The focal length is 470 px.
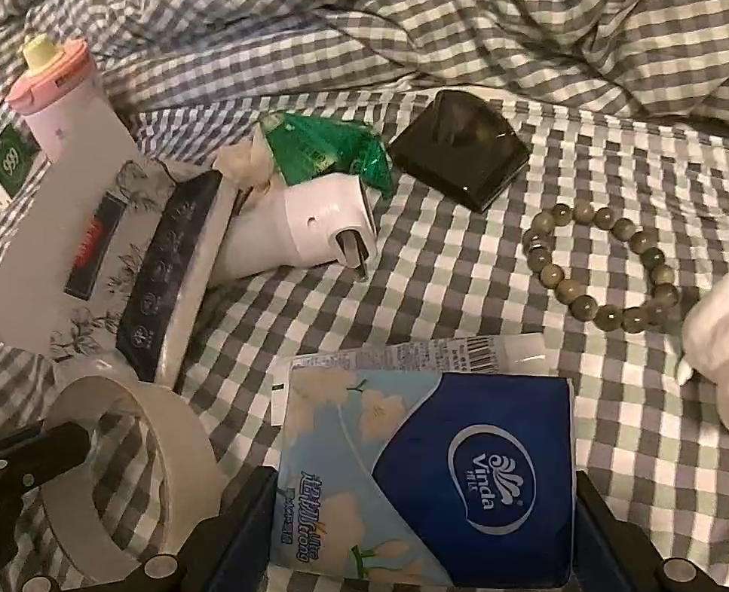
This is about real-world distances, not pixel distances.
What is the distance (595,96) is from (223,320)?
0.951 ft

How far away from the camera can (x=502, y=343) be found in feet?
0.565

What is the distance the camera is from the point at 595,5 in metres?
0.233

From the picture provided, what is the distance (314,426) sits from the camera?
0.107 m

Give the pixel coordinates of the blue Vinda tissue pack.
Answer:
[445, 480]

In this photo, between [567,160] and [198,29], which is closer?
[567,160]

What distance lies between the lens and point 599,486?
0.461 ft

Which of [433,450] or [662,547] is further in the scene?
[662,547]

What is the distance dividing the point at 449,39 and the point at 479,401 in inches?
12.62

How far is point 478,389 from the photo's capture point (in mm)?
104

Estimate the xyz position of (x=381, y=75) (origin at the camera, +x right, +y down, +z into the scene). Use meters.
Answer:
(0.010, -0.183, 0.355)

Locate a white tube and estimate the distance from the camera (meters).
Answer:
(467, 356), 0.175 meters

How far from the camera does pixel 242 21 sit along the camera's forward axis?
0.357m

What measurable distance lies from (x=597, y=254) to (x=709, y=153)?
0.446 ft

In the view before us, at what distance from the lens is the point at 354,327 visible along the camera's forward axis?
0.211m

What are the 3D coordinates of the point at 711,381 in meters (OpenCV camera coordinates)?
(0.137, 0.031, 0.146)

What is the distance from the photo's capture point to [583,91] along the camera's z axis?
0.289 m

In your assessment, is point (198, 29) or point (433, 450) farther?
point (198, 29)

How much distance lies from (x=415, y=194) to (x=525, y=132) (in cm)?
9.0
